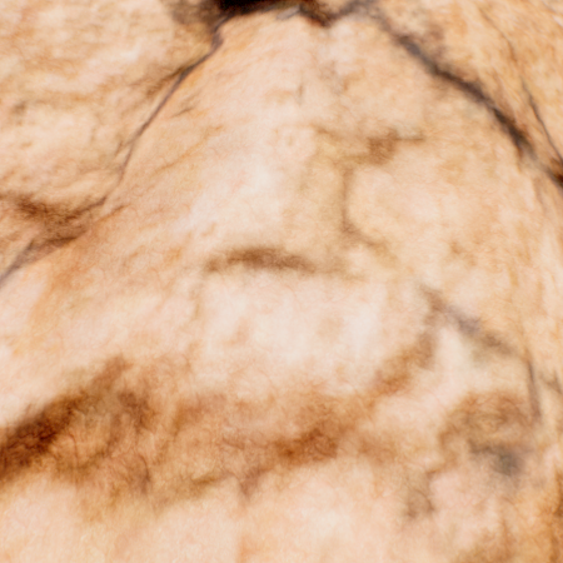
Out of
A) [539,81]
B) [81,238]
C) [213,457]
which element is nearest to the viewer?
[213,457]

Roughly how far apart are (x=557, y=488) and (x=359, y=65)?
265 cm

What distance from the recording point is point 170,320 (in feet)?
6.36

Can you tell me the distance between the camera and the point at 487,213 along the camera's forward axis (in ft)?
8.32

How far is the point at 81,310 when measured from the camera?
7.04ft

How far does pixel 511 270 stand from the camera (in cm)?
243

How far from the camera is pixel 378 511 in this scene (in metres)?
1.79

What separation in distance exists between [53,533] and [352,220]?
2.00 meters

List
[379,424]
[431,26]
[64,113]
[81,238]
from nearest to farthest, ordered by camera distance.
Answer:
[379,424], [81,238], [64,113], [431,26]

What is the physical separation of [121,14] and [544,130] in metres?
3.67

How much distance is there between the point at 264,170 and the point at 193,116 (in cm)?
87

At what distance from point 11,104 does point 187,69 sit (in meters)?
1.39

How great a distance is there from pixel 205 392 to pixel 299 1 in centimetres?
287

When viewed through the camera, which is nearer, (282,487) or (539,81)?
(282,487)

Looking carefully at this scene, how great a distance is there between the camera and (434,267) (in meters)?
2.31

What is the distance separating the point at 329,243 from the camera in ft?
7.23

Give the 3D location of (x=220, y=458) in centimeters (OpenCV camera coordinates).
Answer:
(-26, 73, 171)

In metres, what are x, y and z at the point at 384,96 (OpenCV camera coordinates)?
(0.69, -1.25, 2.71)

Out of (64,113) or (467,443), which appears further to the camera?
(64,113)

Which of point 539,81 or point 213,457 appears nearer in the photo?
point 213,457

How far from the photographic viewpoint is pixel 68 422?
5.94 feet

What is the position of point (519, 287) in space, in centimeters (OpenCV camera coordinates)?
(133, 2, 243)

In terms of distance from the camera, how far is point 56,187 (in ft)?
9.00
